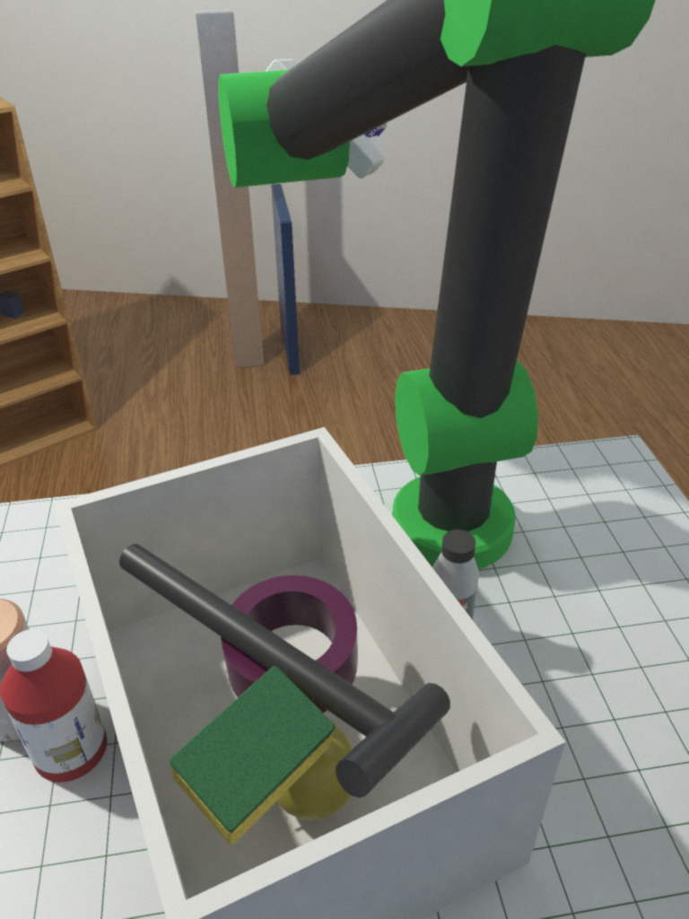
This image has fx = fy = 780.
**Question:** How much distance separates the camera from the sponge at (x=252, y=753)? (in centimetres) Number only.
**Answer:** 52.5

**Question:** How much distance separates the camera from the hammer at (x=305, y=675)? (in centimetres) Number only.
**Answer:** 57.4

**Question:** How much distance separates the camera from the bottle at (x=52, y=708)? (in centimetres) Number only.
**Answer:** 60.4

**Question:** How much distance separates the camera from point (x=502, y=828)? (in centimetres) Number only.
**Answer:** 54.1

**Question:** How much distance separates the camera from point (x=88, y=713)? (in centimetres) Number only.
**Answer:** 64.3

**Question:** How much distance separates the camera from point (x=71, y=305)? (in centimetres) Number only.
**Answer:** 337.2

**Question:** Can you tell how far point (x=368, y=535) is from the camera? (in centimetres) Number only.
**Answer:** 70.3

